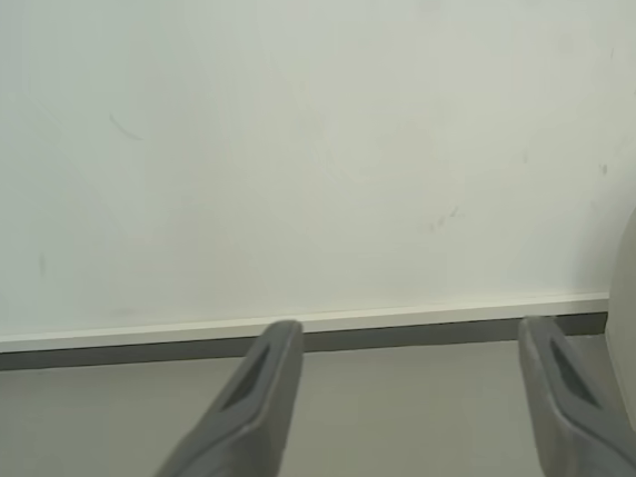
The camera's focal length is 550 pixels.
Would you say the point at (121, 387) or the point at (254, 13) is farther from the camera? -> the point at (121, 387)
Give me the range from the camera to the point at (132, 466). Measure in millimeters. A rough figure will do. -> 746 millimetres
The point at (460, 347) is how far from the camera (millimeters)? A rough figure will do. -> 770 millimetres
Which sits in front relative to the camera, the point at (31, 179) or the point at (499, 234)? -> the point at (499, 234)
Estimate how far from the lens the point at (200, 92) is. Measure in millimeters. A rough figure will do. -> 682 millimetres
